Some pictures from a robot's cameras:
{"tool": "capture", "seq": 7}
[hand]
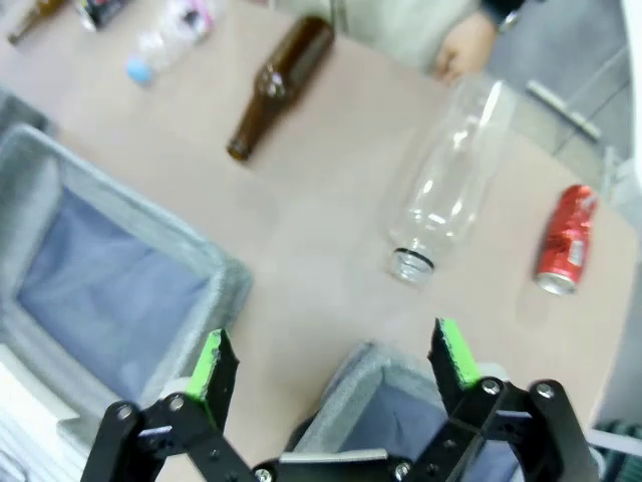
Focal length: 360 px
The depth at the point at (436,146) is 390 mm.
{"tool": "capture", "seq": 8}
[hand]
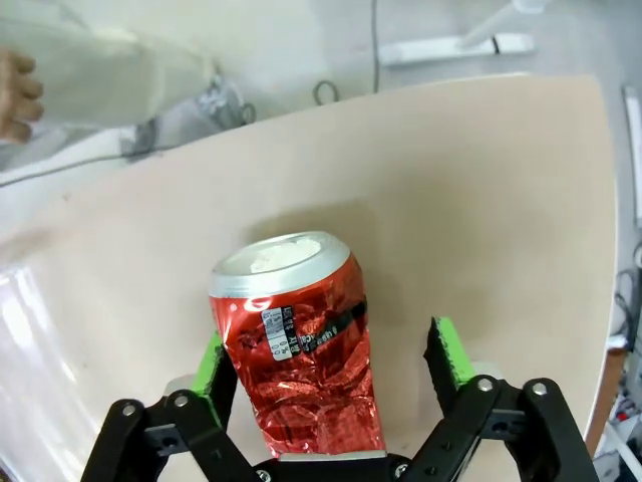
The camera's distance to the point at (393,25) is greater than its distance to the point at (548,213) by 638 mm.
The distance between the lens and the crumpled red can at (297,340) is 104 mm.
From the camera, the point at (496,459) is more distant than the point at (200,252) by 31 mm.
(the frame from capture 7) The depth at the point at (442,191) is 380 mm.
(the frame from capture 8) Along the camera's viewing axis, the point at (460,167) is 135 mm out.
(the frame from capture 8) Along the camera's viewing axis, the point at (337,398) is 112 mm out.
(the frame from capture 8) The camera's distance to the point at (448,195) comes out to 139 mm.
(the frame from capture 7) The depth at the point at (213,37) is 404 mm.
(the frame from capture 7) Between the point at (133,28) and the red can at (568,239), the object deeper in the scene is the point at (133,28).
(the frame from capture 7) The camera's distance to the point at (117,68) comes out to 391 mm.
